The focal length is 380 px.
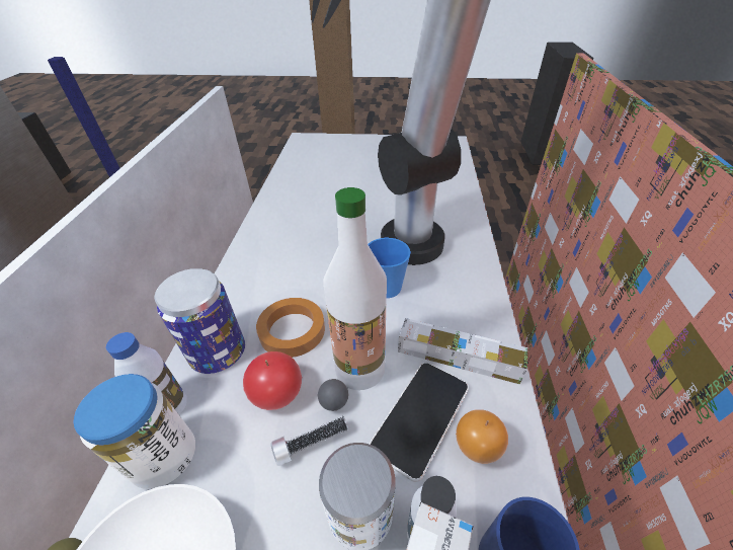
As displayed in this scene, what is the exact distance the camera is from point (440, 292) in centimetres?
69.7

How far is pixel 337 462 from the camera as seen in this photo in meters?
0.37

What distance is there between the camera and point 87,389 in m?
0.69

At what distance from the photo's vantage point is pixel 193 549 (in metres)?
0.41

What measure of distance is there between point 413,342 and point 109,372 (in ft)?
1.99

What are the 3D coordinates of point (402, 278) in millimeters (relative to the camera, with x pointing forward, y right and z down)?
(665, 64, 6)

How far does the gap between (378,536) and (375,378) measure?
200 millimetres

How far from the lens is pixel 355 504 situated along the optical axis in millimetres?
343

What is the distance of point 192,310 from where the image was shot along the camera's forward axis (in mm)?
490

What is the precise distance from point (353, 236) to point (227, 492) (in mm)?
345

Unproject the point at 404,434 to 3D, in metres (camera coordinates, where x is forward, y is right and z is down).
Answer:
(0.494, 0.051, 0.210)

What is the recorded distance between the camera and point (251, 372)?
0.50 meters

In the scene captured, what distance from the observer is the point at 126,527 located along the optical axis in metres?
0.41

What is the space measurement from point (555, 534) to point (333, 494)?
22.1cm

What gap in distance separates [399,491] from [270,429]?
187mm

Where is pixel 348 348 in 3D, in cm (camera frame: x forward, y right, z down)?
(48.7, -2.2, 9.6)

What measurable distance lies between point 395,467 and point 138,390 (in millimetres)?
308

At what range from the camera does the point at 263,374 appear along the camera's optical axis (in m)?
0.49
